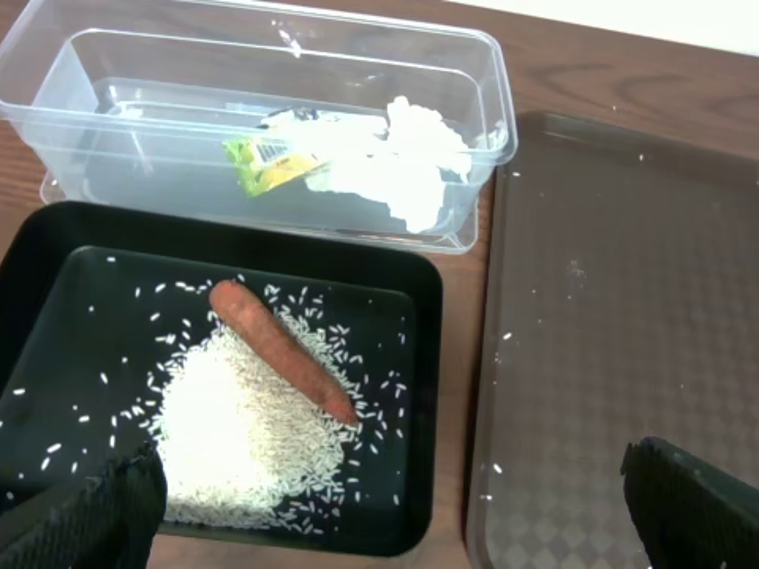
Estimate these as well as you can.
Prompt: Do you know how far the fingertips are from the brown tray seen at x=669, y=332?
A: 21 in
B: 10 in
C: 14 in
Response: C

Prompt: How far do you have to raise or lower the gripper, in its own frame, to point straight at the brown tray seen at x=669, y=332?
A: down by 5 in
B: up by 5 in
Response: A

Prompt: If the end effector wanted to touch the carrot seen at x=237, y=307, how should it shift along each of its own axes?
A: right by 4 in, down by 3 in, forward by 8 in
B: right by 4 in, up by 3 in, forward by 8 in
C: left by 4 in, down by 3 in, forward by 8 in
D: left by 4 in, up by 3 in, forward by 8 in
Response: C

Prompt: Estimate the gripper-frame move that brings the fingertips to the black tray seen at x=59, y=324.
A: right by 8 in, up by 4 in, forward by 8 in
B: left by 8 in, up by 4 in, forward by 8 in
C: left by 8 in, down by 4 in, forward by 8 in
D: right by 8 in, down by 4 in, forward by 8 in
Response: C

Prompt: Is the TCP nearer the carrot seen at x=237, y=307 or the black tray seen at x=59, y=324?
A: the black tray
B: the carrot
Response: B

